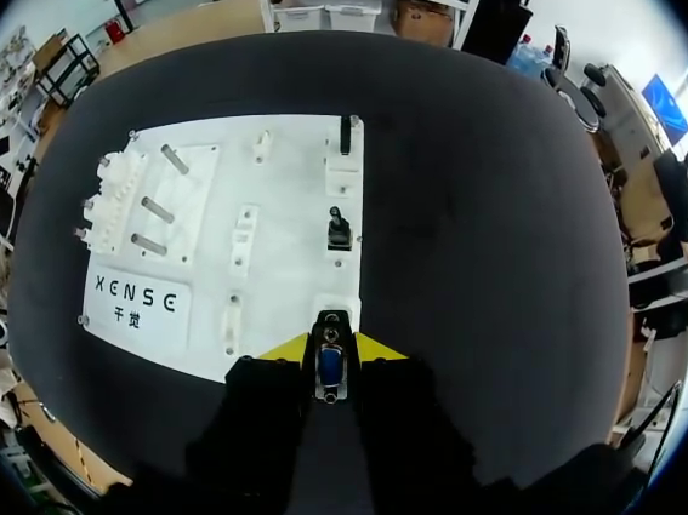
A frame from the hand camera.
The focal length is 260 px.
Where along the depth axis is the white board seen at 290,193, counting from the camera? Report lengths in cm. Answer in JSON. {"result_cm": 20.8}
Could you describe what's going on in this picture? A gripper with dark jaws and yellow patches near its tips is holding a small metallic part with a blue middle over a dark, rounded tabletop. A white panel fitted with metal pegs, a small black lever and other fixtures lies on the table. Around the edges is a cluttered room with shelves, boxes and a chair.
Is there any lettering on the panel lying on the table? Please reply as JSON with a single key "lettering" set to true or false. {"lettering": true}
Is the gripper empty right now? No, it's holding something.
